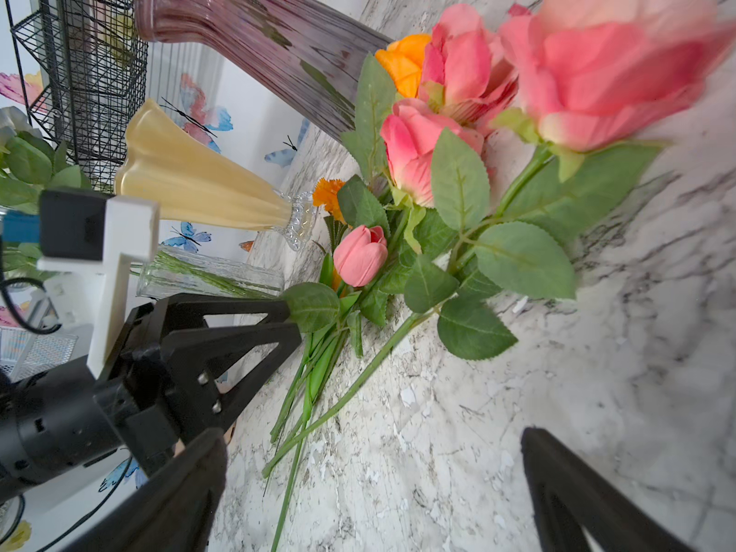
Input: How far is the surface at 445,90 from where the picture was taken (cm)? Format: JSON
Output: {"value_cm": 19.0}
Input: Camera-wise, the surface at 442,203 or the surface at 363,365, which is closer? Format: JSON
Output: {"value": "surface at 442,203"}
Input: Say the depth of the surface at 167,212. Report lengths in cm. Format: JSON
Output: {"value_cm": 36.9}
